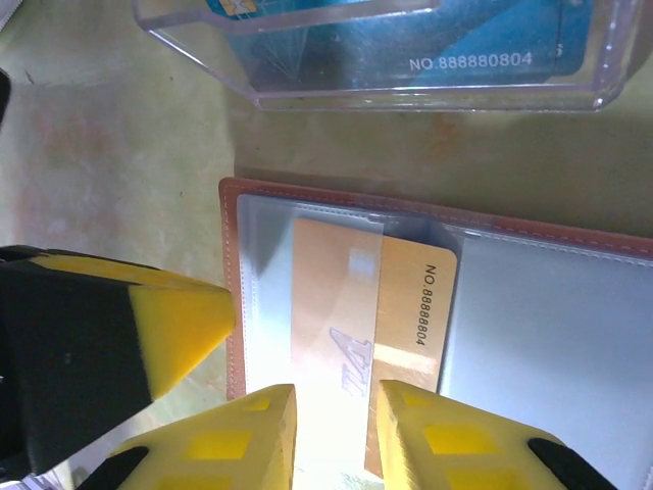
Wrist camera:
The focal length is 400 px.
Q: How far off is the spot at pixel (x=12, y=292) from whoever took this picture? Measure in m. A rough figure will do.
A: It's about 0.10 metres away.
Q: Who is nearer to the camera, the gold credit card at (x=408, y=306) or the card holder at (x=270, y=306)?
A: The gold credit card is closer to the camera.
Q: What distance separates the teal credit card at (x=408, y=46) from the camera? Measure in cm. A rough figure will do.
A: I'd estimate 9 centimetres.
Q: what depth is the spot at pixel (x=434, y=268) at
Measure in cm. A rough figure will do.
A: 11 centimetres, roughly.
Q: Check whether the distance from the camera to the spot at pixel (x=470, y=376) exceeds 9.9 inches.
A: no
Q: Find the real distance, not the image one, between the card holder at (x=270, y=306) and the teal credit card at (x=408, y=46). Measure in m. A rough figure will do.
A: Best guess: 0.10 metres.
